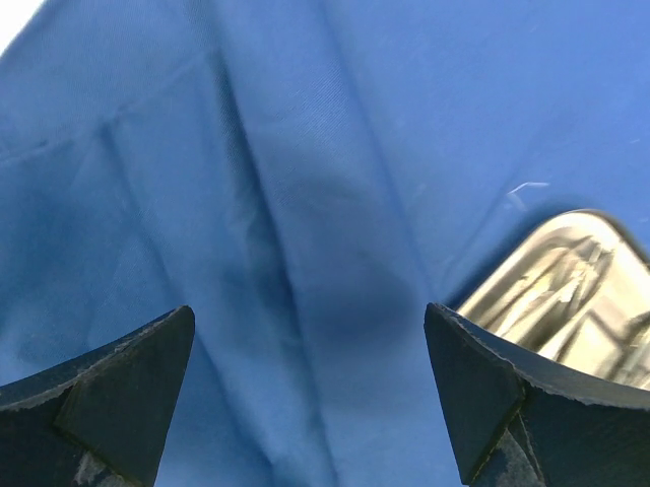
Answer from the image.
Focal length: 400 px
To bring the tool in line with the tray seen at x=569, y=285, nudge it right.
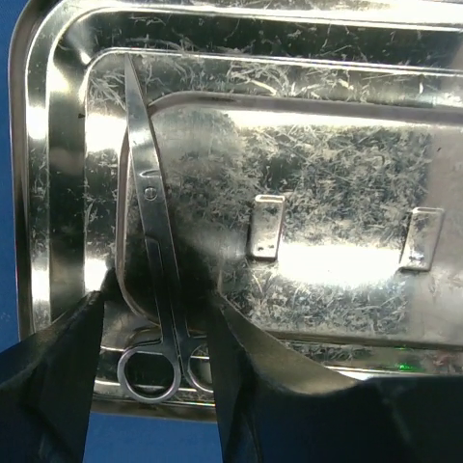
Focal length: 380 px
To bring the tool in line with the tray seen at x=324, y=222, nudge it right.
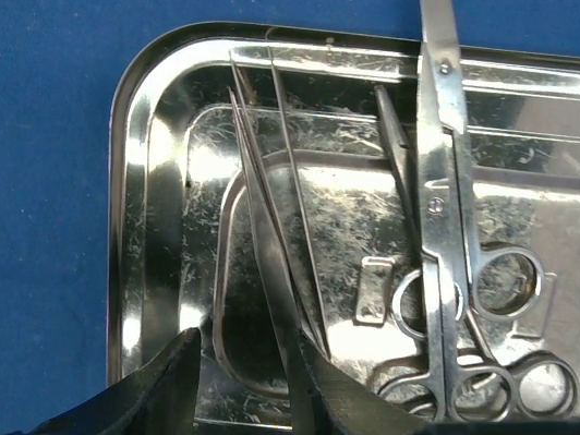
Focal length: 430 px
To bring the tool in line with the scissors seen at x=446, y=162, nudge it right.
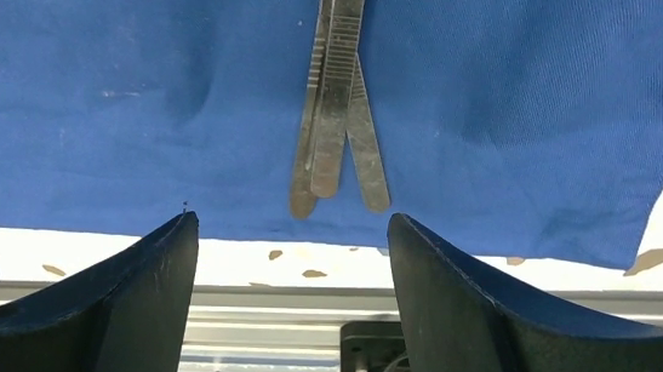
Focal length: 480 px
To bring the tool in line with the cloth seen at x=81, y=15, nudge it left.
